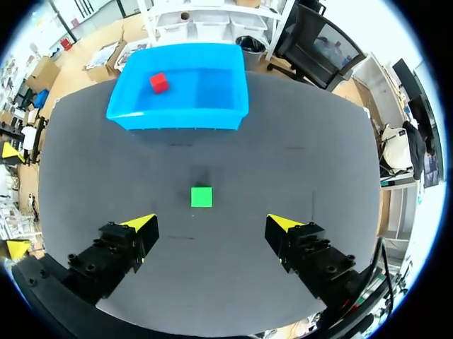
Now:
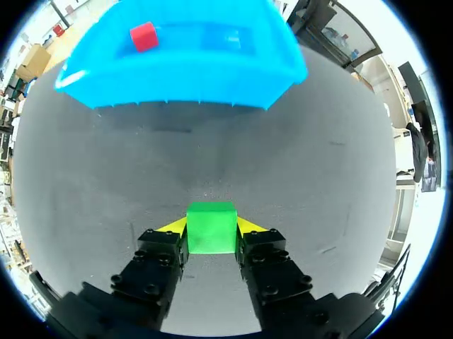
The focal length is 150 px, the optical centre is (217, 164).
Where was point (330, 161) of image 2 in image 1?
[288, 161]
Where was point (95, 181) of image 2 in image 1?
[130, 176]
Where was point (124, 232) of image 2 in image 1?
[148, 207]
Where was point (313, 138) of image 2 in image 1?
[272, 146]
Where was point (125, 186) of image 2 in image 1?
[152, 178]
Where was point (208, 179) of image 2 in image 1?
[201, 173]
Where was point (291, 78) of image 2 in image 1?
[240, 115]
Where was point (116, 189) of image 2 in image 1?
[145, 180]
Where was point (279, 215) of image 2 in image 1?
[247, 196]
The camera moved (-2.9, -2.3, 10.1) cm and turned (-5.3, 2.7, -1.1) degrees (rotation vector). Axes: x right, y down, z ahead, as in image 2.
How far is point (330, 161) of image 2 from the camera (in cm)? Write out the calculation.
In image 1: (288, 161)
Lens distortion: too large to triangulate
Estimated depth ≈ 15.5 cm
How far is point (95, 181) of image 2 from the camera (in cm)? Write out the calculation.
In image 1: (130, 176)
Lens distortion: too large to triangulate
Estimated depth ≈ 12.6 cm
